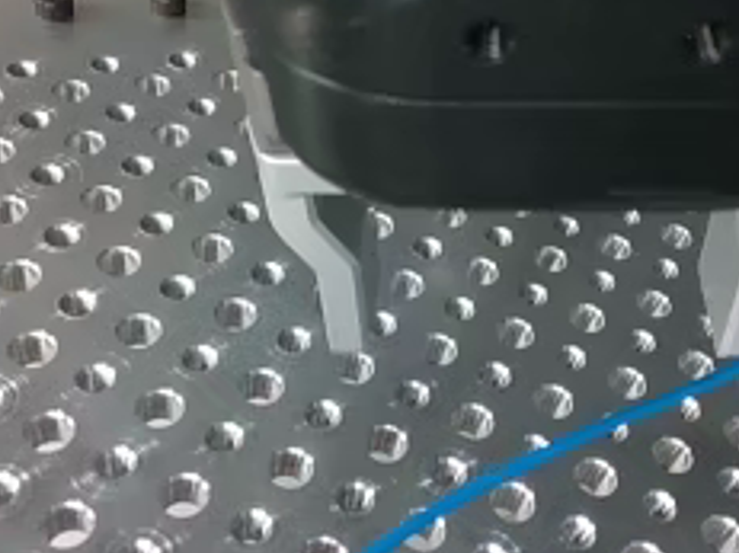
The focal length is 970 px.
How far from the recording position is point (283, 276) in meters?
0.226

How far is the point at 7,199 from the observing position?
22.9 centimetres

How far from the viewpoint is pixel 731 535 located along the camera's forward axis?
19.5cm

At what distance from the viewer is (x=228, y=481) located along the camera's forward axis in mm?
188

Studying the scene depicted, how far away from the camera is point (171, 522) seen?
0.593 feet

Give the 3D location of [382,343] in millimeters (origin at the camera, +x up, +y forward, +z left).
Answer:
(-15, 216, -3)

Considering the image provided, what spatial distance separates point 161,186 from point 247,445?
75 millimetres

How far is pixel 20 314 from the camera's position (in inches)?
8.17

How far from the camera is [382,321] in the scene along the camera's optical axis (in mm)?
222

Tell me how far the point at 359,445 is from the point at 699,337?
92mm

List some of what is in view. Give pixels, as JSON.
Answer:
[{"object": "cable", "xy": [619, 417]}]

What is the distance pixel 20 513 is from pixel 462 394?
0.288 feet

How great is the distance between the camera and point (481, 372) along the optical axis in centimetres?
21.4

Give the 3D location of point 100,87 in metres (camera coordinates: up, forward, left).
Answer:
(0.048, 0.259, 0.068)

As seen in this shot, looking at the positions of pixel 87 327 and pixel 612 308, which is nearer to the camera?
pixel 87 327

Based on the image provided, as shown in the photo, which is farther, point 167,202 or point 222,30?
point 222,30

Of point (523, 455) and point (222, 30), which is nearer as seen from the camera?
point (523, 455)

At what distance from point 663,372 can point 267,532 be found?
99 mm
